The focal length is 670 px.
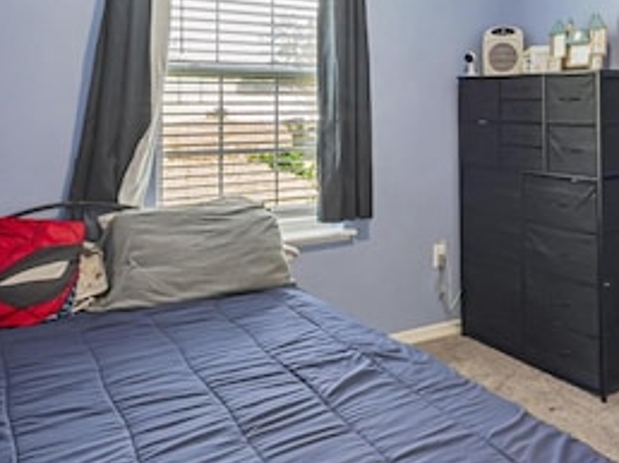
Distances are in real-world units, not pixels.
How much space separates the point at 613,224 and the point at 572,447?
1728 millimetres

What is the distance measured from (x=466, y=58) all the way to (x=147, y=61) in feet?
5.73

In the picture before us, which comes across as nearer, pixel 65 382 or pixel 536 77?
pixel 65 382

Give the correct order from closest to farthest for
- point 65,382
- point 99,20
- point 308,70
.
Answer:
point 65,382 → point 99,20 → point 308,70

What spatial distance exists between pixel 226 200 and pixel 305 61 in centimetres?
83

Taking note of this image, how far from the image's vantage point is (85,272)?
257cm

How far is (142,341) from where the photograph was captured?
217cm

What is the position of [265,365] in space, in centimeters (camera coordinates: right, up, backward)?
(-10, -35, -192)

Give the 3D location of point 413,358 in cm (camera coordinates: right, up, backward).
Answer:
(31, -35, -192)

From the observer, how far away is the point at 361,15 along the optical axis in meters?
3.17

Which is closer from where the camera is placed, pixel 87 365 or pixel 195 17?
pixel 87 365

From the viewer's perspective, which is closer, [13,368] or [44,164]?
[13,368]

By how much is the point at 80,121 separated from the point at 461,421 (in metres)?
1.98

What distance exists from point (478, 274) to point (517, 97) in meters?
1.00

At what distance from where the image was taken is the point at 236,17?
121 inches

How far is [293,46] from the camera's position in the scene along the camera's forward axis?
320 cm

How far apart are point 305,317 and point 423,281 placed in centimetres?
148

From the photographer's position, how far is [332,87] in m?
3.18

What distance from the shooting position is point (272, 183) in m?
3.27

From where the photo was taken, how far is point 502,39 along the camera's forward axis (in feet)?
11.2

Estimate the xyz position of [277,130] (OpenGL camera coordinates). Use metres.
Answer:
(-0.14, 0.50, -3.25)

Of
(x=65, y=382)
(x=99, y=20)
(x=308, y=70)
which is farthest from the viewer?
(x=308, y=70)

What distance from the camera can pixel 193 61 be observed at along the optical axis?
2999mm
